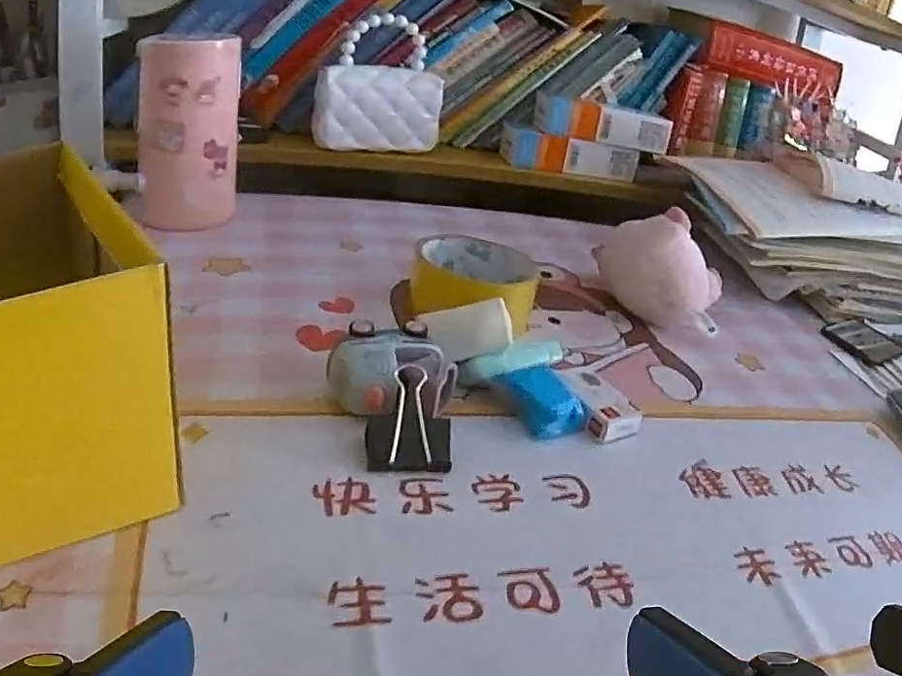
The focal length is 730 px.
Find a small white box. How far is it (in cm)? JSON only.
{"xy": [610, 413], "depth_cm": 38.9}
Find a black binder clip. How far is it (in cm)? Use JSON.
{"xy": [408, 428], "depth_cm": 34.8}
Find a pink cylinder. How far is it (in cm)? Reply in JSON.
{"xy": [190, 131], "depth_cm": 50.9}
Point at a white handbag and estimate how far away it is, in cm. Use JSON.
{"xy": [376, 108], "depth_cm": 64.0}
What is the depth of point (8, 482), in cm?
24.3
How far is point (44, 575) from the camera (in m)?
0.26
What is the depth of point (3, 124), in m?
0.68
